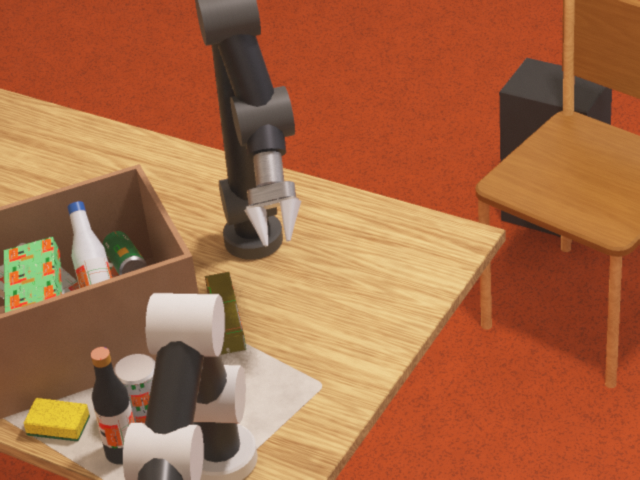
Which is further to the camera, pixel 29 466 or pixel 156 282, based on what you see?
pixel 29 466

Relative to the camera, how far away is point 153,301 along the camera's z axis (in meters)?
2.497

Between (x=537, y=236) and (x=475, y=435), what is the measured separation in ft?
2.555

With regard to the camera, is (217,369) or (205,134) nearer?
(217,369)

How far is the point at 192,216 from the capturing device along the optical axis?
3.319 m

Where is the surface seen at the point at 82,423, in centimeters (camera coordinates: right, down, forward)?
(-41.0, 31.7, 287.2)

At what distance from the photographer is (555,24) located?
546.5 centimetres

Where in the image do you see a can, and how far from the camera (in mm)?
(122, 253), 3027 mm

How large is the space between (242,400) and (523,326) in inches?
70.28

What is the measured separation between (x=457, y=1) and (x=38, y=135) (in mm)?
2380

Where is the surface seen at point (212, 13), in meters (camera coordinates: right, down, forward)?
(-0.180, -0.379, 2.779)

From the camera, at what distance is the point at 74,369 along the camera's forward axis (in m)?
2.921

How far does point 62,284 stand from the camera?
3.004m

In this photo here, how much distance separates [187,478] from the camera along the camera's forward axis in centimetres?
244.4

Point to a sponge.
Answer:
(57, 419)

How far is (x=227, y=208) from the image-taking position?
3125mm

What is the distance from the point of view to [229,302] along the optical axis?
3050mm

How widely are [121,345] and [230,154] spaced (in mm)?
406

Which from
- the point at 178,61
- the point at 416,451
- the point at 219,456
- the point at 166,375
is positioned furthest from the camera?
the point at 178,61
